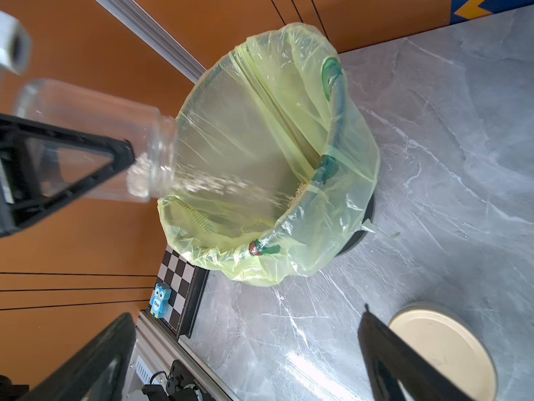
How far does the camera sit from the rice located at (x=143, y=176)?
19.6 centimetres

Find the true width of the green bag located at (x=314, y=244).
23.7 centimetres

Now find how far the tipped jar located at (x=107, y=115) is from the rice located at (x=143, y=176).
5.2 centimetres

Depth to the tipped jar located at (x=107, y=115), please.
18.1 centimetres

